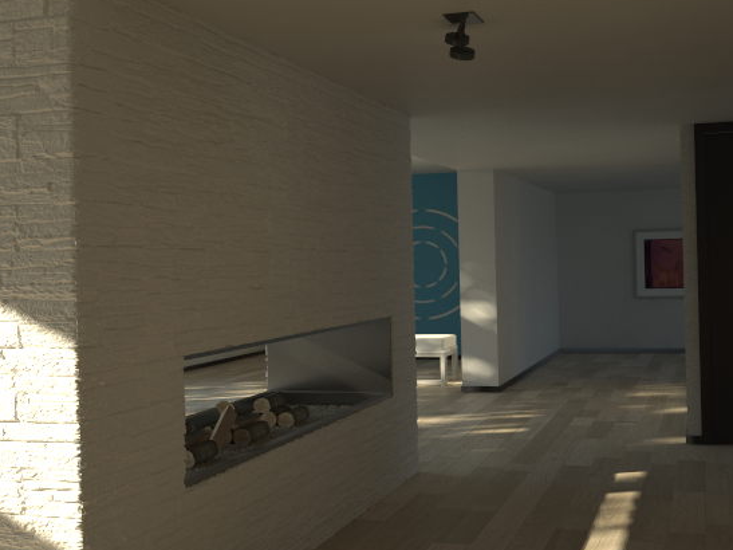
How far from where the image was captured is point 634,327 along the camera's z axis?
1462 cm

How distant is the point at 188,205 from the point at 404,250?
9.26ft

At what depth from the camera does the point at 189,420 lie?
17.1 ft

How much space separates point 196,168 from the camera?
3751 millimetres

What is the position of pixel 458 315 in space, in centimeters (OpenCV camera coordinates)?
(107, 48, 1408)

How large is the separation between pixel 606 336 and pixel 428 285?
91.3 inches

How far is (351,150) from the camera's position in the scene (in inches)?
215

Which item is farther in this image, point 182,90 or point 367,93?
point 367,93

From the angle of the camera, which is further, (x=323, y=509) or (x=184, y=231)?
(x=323, y=509)

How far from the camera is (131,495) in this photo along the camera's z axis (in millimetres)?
3295

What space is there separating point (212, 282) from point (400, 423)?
257 centimetres

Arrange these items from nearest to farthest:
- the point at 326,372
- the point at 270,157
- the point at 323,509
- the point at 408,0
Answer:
the point at 408,0 → the point at 270,157 → the point at 323,509 → the point at 326,372

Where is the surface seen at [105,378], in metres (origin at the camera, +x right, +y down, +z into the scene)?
(-0.70, 0.28, 3.14)

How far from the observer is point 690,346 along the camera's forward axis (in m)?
7.45

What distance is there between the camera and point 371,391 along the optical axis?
242 inches

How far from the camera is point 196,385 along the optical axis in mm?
11549

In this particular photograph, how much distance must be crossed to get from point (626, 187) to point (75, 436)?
11575mm

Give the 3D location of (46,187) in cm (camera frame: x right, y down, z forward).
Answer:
(-83, -23, 302)

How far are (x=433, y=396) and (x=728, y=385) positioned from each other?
10.9 feet

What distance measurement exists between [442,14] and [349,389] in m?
2.74

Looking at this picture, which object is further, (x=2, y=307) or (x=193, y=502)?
(x=193, y=502)

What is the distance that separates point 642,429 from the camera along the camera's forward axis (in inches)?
319

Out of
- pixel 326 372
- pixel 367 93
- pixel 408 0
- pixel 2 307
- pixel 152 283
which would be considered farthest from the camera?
pixel 326 372
